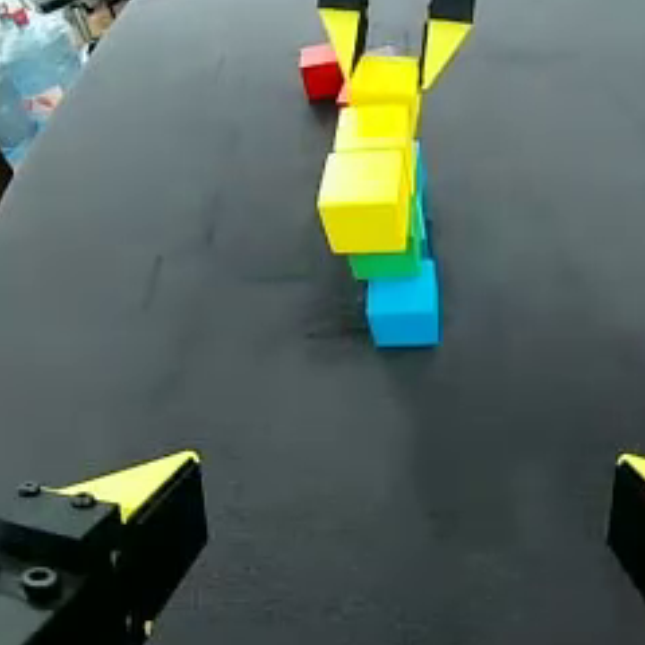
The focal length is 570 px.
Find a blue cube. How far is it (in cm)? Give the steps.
Position in the image: (399, 305)
Opposite edges: (366, 307), (436, 303)
Apparent size = sqrt((436 - 366)**2 + (307 - 303)**2) = 70 px
Real size ~ 3.1 cm
Distance = focal length * real size / apparent size = 570 * 3.1 / 70 = 25.2 cm
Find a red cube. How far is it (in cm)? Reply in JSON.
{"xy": [321, 76], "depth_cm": 38.9}
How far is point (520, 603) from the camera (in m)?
0.19
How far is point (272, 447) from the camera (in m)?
0.24
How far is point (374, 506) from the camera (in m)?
0.22
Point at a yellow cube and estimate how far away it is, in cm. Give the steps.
Position in the image: (364, 189)
Opposite edges: (365, 151), (365, 251)
Apparent size = 251 - 151 = 100 px
Real size ~ 3.9 cm
Distance = focal length * real size / apparent size = 570 * 3.9 / 100 = 22.2 cm
